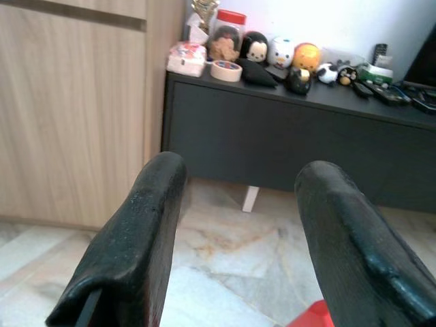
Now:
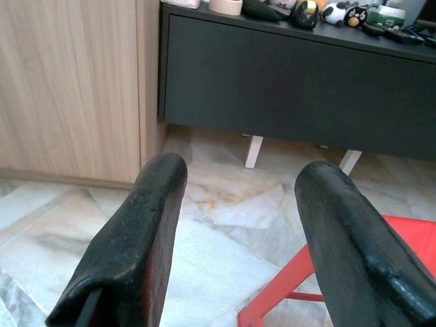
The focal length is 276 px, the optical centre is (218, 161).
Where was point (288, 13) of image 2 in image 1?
[284, 77]
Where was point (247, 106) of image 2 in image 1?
[245, 160]
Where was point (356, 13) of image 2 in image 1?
[347, 74]
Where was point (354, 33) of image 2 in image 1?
[345, 93]
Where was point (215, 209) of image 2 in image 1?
[212, 256]
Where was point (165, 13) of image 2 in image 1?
[170, 80]
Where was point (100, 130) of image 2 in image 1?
[105, 186]
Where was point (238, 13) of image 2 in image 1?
[237, 80]
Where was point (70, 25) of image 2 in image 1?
[84, 100]
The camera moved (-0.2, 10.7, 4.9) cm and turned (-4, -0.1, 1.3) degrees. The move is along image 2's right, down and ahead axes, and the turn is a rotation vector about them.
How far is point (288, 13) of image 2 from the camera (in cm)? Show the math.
In image 1: (284, 77)
Lens distortion: small
With the camera's turn undone = (284, 77) rotated by (4, 0.1, -1.3) degrees = (284, 54)
Shift in y = 54 - 13 = 41 px
Pixels from centre = 54 - 161 = -107 px
Depth = (focal length * move down - pixels from centre * move ahead) / shift = (276 * 10.7 - (-107) * 4.9) / 41 = (2953.2 - (-524.3)) / 41 = 3477.5 / 41 = 84.8 cm
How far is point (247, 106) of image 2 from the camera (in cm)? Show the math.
In image 1: (245, 160)
Lens distortion: small
With the camera's turn undone = (245, 160) rotated by (4, 0.1, -1.3) degrees = (245, 140)
Shift in y = 140 - 106 = 34 px
Pixels from centre = 140 - 161 = -21 px
Depth = (focal length * move down - pixels from centre * move ahead) / shift = (276 * 10.7 - (-21) * 4.9) / 34 = (2953.2 - (-102.9)) / 34 = 3056.1 / 34 = 89.9 cm
